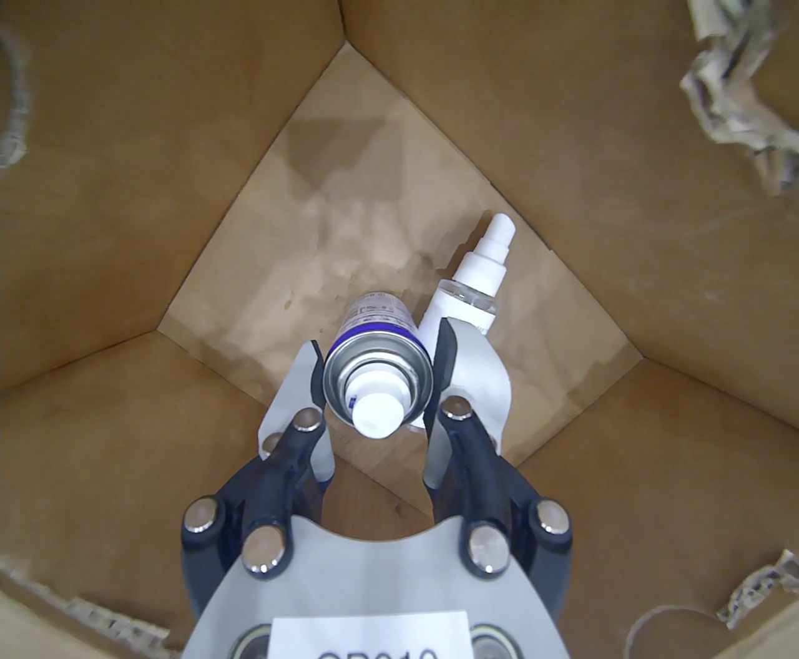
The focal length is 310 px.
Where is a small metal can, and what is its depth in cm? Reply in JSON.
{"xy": [378, 369], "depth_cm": 9.7}
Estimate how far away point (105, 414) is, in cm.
15.3
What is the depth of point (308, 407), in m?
0.093
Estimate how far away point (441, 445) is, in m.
0.086
